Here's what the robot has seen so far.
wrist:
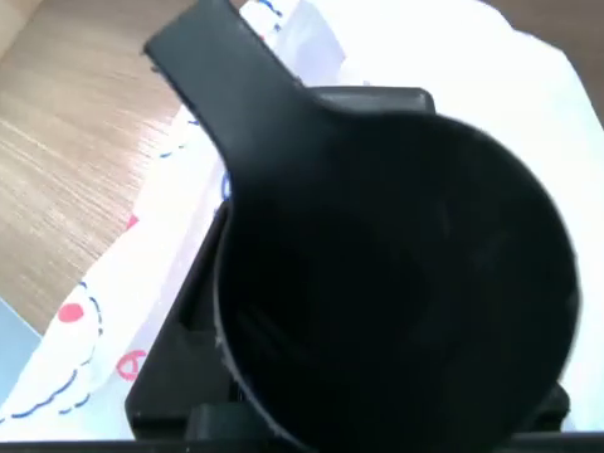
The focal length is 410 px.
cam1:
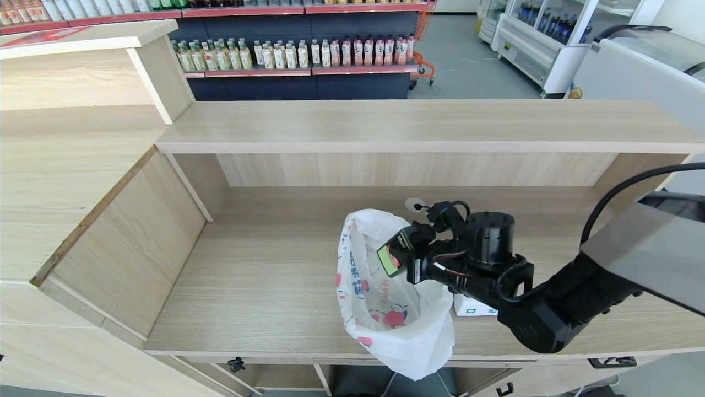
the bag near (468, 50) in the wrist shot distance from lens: 210 millimetres
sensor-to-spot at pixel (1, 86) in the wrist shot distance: 431 millimetres
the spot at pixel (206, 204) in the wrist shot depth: 219 millimetres
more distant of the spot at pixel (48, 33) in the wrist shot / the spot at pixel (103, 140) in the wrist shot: the spot at pixel (48, 33) in the wrist shot
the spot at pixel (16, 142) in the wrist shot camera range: 391 millimetres
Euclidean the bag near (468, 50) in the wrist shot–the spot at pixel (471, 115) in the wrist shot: 41 millimetres
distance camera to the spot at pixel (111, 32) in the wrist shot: 409 millimetres
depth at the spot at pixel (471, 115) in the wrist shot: 241 millimetres
